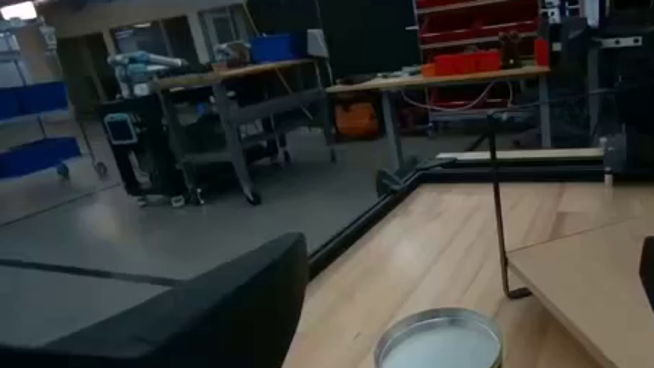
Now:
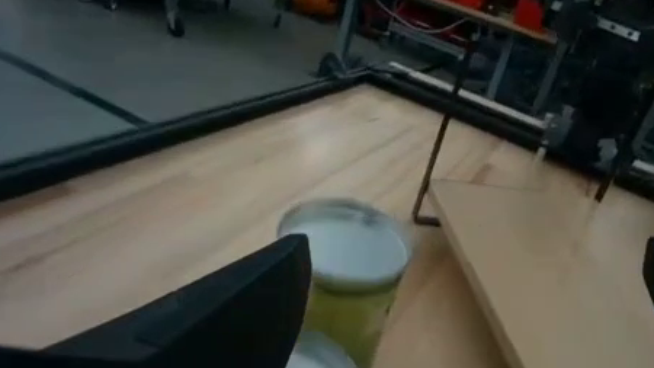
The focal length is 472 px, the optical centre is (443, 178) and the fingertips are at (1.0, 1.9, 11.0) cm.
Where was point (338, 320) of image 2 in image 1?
out of view
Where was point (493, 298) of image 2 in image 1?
[607, 349]
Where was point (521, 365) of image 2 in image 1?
out of view
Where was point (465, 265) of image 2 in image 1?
[569, 326]
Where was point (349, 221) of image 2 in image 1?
[435, 329]
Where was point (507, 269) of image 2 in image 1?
[612, 313]
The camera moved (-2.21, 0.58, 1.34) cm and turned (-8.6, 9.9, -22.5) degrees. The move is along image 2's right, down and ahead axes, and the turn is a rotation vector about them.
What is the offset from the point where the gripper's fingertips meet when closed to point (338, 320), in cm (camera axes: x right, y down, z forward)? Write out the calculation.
Match in image 1: out of view, so can't triangulate
Estimated depth ~ 21.1 cm
Right of the camera = (x - centre x) * depth / focal length = (338 - 443) * 21.1 / 472 = -4.7 cm
Down from the camera = (y - centre y) * depth / focal length = (320 - 178) * 21.1 / 472 = 6.3 cm
Offset = (right, down, depth) - fingertips = (-4.7, 6.3, 21.1) - (1.0, 1.9, 11.0) = (-5.7, 4.4, 10.1) cm
Between the fingers? no
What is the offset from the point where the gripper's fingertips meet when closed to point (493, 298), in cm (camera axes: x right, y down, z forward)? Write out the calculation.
Match in image 1: (607, 349)
Lens distortion: small
With the camera's turn undone = (607, 349) rotated by (8.6, -9.9, 22.5) degrees = (459, 300)
Parallax in x = 459 - 493 = -34 px
Pixels from centre = 459 - 443 = 16 px
Depth = (focal length * move right - pixels from centre * move ahead) / parallax = (472 * (-2.21) - 16 * 1.34) / (-34) = (-1043.12 - 21.44) / (-34) = -1064.56 / (-34) = 31.3 cm
Right of the camera = (x - centre x) * depth / focal length = (493 - 443) * 31.3 / 472 = 3.3 cm
Down from the camera = (y - centre y) * depth / focal length = (298 - 178) * 31.3 / 472 = 8.0 cm
Offset = (right, down, depth) - fingertips = (3.3, 8.0, 31.3) - (1.0, 1.9, 11.0) = (2.3, 6.1, 20.3) cm
Between the fingers? no
